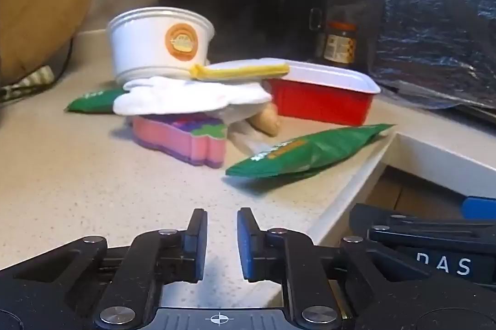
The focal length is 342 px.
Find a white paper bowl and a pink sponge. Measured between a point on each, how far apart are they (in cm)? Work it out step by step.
White paper bowl: pixel (158, 47), depth ≈ 38.2 cm
Pink sponge: pixel (180, 140), depth ≈ 31.4 cm
Gap across the image ≈ 11.2 cm
Depth gap = 38.2 - 31.4 = 6.8 cm
Total distance = sqrt(gap across the image^2 + depth gap^2) = sqrt(11.2^2 + 6.8^2) = 13.1 cm
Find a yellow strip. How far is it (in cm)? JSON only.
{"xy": [239, 70], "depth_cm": 34.3}
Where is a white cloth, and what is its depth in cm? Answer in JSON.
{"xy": [190, 97], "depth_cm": 33.2}
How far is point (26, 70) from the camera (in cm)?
44.6
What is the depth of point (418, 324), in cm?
4.8
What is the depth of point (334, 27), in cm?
65.9
